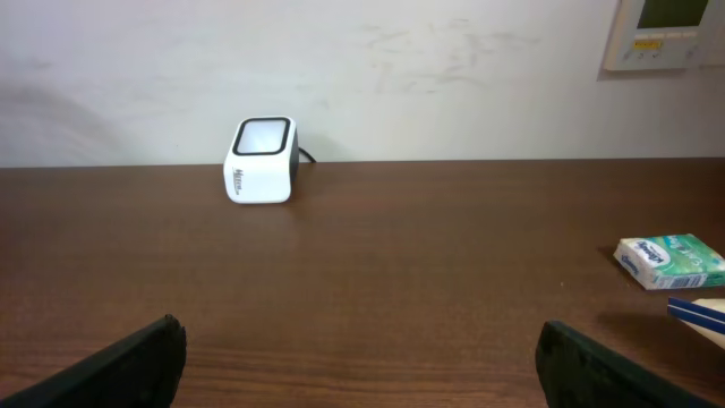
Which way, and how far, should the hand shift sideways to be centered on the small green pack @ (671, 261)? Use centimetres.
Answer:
Right 28.5 centimetres
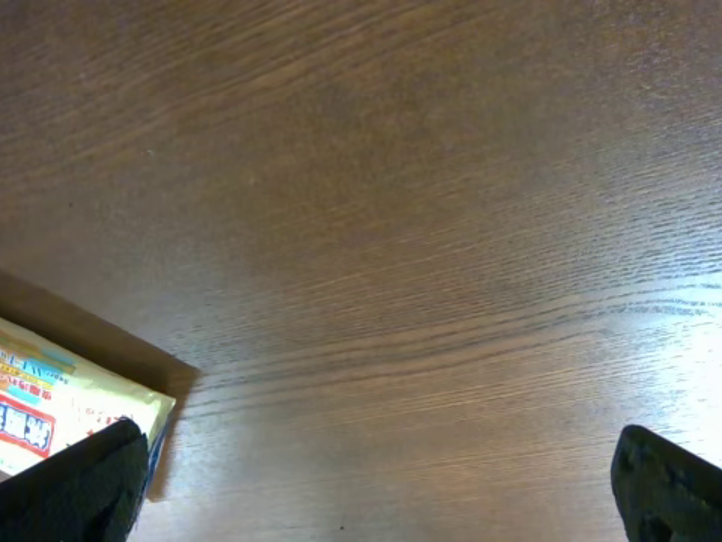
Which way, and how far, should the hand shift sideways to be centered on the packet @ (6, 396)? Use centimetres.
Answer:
Left 24.2 centimetres
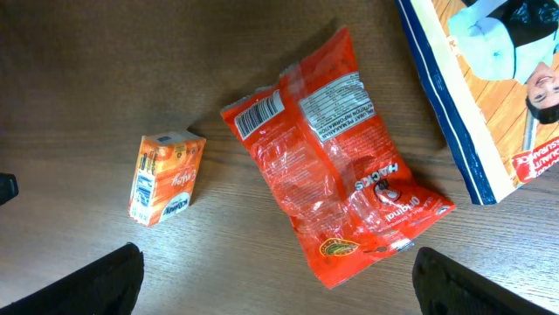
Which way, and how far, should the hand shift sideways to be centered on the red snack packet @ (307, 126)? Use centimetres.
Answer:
Right 1.9 centimetres
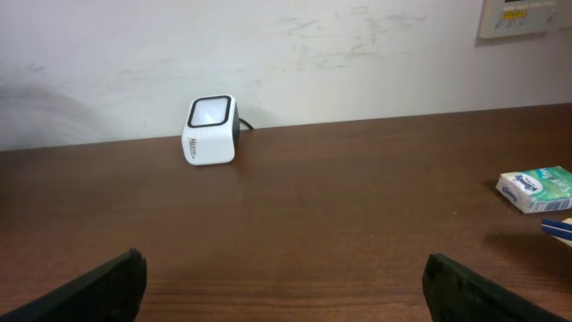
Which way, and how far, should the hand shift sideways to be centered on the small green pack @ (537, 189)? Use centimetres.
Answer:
Right 28.6 centimetres
